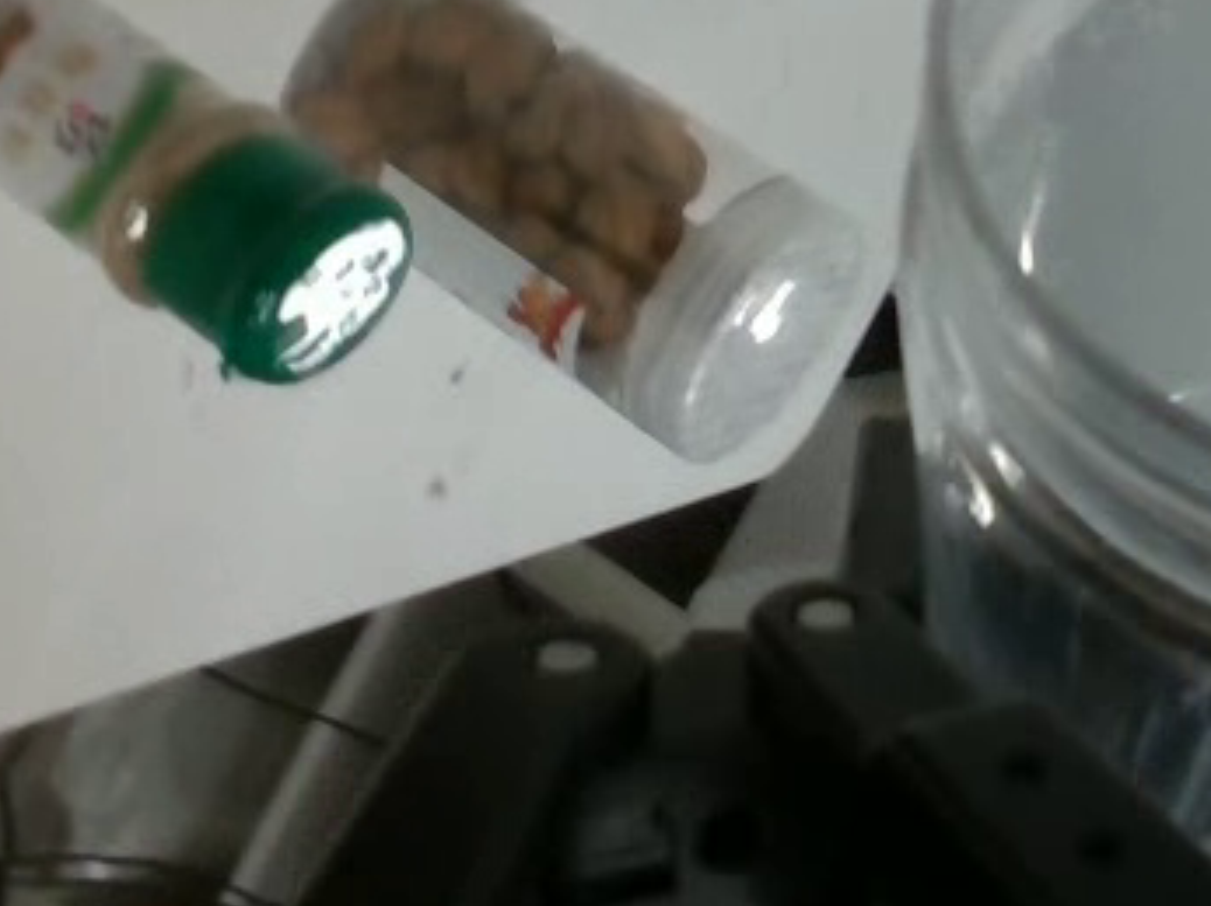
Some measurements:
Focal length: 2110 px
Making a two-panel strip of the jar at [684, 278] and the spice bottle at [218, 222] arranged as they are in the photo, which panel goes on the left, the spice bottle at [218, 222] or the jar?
The spice bottle
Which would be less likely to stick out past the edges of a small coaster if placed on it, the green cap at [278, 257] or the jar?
The green cap
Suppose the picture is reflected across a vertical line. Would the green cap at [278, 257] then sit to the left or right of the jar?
Right
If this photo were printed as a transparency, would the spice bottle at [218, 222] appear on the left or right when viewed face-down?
Right
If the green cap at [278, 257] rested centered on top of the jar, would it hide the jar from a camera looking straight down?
No
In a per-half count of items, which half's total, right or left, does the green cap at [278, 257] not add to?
Right
